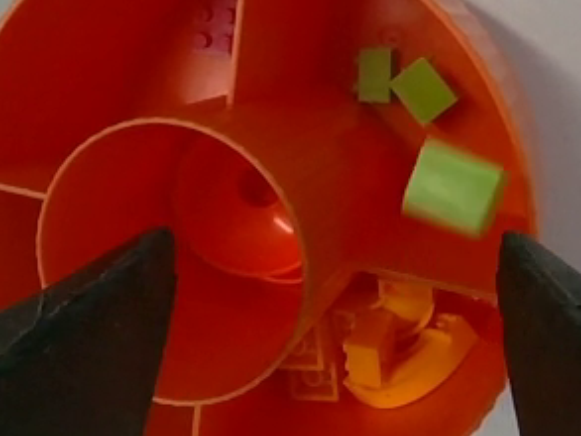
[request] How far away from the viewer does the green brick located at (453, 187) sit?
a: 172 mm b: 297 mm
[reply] a
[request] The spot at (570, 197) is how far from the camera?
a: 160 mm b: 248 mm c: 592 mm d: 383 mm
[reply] b
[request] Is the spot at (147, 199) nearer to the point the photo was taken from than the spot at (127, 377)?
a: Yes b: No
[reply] b
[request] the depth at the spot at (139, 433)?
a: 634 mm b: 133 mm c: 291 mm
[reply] b
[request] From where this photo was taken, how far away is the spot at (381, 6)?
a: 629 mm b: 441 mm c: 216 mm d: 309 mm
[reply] c
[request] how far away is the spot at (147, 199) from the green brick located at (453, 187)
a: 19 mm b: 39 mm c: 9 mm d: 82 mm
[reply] d
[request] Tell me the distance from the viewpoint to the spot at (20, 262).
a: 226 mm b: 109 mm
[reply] a
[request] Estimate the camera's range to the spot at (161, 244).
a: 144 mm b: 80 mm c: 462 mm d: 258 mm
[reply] a
